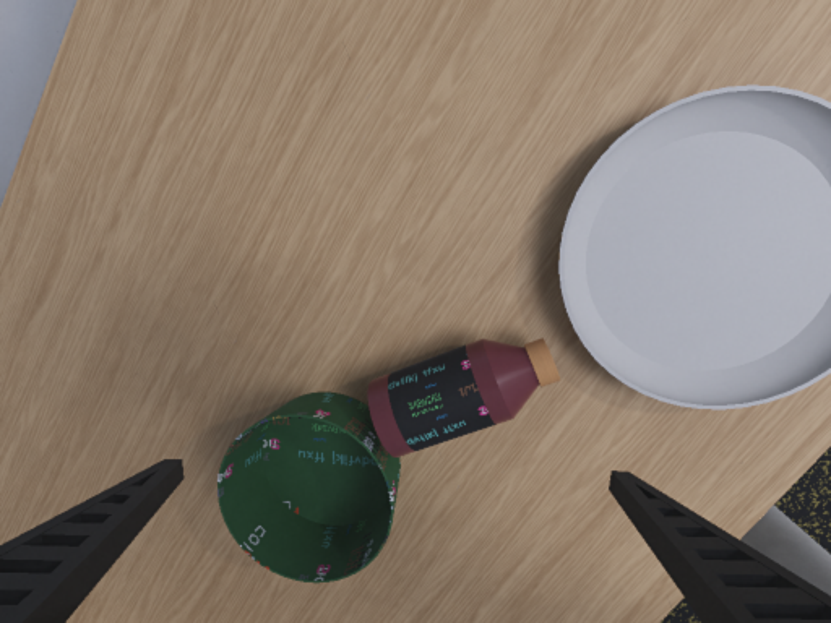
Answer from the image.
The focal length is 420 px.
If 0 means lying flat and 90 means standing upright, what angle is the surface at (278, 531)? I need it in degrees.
85
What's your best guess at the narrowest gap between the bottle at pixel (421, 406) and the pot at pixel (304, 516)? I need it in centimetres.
0.7
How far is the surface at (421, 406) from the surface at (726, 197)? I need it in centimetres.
23.8
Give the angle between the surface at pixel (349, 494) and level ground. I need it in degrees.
0
